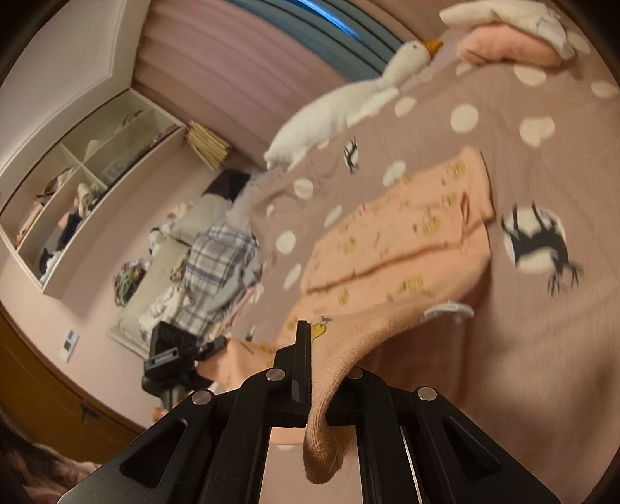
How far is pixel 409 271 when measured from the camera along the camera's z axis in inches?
10.36

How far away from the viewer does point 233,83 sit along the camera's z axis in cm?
115.5

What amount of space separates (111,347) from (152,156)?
1289 millimetres

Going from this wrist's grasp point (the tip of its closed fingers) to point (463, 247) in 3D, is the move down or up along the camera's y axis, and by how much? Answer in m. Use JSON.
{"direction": "up", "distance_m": 0.055}

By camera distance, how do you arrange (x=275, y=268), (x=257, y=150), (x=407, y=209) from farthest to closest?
(x=257, y=150)
(x=275, y=268)
(x=407, y=209)

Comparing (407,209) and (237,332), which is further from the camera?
(237,332)

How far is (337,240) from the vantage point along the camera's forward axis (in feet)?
1.575

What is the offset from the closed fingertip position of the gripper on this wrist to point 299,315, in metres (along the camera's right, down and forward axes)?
(-0.018, 0.052, 0.285)

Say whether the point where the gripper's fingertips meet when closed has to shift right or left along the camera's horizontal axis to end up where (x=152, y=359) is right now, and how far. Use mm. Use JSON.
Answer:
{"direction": "left", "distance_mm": 225}

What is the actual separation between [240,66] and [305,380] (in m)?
1.652

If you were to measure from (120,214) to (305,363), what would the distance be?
1.801 metres

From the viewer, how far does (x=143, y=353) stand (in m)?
1.043

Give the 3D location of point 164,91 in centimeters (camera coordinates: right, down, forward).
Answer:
(-113.5, -136.5, 123.1)

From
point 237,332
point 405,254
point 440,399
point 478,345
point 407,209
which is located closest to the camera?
point 440,399

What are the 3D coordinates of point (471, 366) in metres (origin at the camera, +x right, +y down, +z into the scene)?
(0.122, 0.077, 0.137)

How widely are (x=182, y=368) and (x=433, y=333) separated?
32.2 centimetres

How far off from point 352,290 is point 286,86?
136.9 centimetres

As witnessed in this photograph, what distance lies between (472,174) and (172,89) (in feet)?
6.571

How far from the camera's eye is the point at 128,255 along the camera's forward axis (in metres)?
1.237

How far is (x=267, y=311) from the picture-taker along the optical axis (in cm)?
56.5

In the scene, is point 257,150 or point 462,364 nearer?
point 462,364

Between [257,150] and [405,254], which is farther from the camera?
[257,150]

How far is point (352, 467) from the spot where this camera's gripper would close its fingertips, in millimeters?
147

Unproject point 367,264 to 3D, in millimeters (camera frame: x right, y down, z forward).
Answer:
(84, 0, 338)

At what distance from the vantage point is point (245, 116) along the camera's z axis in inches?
54.10

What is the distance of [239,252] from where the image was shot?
1.140m

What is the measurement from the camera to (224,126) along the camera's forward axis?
1.474 meters
